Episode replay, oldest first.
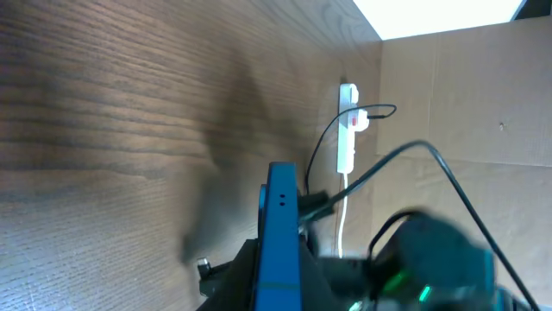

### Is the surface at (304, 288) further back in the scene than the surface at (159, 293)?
No

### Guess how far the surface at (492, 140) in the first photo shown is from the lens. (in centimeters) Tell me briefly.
Around 84.3 centimetres.

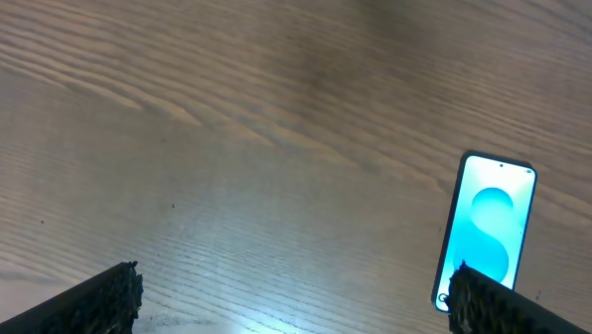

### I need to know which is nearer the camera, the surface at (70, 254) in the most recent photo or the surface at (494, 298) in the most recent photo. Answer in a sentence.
Pretty sure it's the surface at (494, 298) in the most recent photo.

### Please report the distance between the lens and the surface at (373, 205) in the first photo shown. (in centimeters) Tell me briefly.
Estimated at 106.4 centimetres.

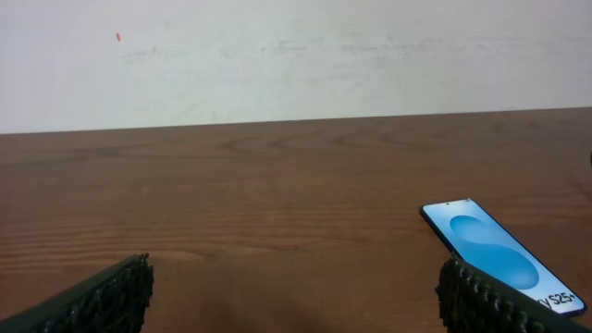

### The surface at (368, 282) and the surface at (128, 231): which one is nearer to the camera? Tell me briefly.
Should be the surface at (368, 282).

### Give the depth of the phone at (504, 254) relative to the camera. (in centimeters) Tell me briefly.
30.6 centimetres, roughly.

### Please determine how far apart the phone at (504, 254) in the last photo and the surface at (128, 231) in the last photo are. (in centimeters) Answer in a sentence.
That's roughly 41.0 centimetres.

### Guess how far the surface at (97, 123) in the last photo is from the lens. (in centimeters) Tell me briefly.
Around 57.1 centimetres.

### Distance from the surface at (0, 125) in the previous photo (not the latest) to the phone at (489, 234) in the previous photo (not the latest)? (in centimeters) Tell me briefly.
About 48.7 centimetres.

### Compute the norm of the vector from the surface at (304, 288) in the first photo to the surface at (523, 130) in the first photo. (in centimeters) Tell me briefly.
Somewhere around 102.3 centimetres.

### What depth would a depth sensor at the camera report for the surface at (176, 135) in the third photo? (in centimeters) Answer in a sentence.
I'd estimate 55.9 centimetres.

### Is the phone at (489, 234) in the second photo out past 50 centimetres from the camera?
No

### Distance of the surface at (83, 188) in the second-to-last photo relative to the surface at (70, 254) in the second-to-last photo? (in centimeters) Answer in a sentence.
It's about 6.4 centimetres.

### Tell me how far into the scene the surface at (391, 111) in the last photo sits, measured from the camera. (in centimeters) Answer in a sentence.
The surface at (391, 111) in the last photo sits about 64.7 centimetres away.

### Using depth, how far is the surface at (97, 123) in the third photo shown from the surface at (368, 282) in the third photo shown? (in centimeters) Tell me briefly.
Approximately 57.0 centimetres.

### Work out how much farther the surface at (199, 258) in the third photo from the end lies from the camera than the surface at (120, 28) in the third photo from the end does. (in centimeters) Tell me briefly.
8.8 centimetres.

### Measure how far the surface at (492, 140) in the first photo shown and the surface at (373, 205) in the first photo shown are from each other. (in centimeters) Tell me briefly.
Best guess: 43.1 centimetres.

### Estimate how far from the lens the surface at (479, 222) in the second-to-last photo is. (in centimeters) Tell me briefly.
Looks like 31.3 centimetres.

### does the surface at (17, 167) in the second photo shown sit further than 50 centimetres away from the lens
No

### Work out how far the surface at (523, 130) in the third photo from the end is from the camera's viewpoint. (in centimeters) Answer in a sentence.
It's roughly 80.1 centimetres from the lens.

